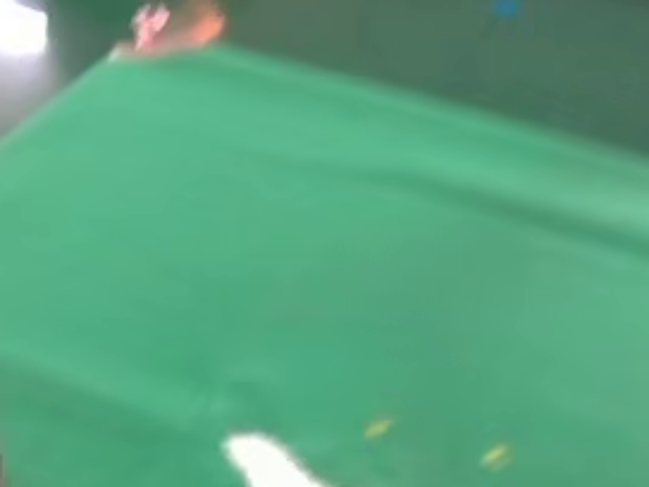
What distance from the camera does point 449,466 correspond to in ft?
1.69

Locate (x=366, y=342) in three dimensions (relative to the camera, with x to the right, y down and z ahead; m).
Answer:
(0.023, 0.056, 0.581)

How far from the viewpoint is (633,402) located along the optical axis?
566 mm

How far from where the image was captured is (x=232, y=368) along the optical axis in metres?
0.56

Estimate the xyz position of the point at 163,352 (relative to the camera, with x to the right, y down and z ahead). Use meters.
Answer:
(-0.088, 0.060, 0.559)

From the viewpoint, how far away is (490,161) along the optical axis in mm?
733

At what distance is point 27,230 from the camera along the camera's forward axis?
2.056 ft

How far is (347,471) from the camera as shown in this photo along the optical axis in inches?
19.98

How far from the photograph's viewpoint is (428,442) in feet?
1.73

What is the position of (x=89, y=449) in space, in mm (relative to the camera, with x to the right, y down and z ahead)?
(-116, 102, 500)

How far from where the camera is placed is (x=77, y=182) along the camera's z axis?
66.9cm

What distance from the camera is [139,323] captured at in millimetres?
575

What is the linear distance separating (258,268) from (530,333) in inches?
6.43
